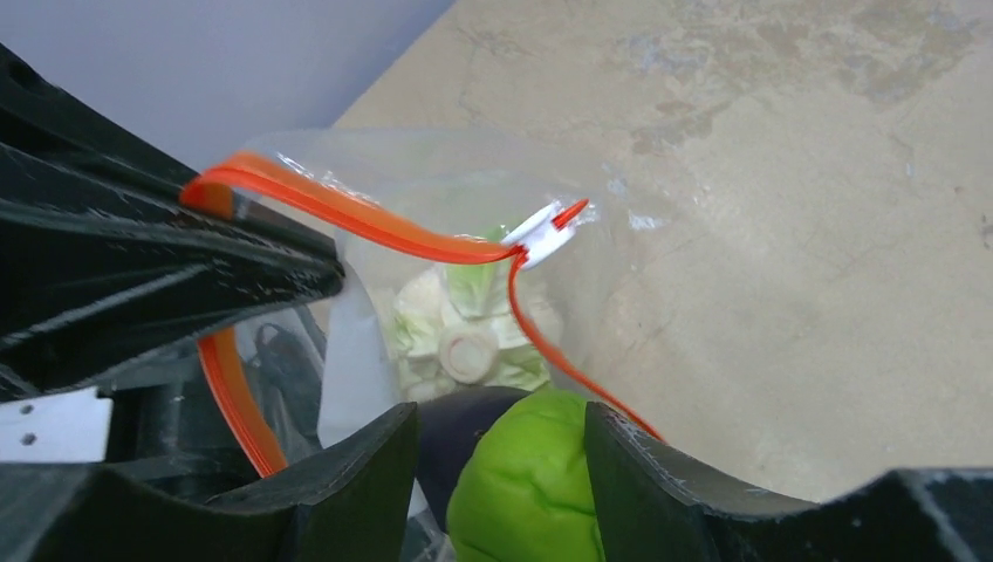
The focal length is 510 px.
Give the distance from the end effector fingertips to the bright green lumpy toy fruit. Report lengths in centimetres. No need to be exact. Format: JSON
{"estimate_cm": 3}
